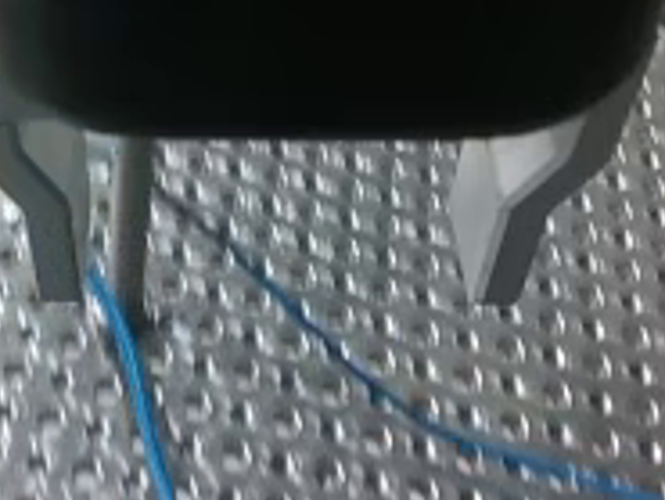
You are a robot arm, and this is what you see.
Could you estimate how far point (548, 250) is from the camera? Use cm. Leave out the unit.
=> 40
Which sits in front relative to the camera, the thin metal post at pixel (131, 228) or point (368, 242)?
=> thin metal post at pixel (131, 228)
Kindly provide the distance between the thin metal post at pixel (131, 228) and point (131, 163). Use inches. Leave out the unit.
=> 1
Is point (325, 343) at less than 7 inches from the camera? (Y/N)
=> N
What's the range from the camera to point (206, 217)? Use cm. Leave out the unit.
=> 38
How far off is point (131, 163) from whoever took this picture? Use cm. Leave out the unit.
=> 29
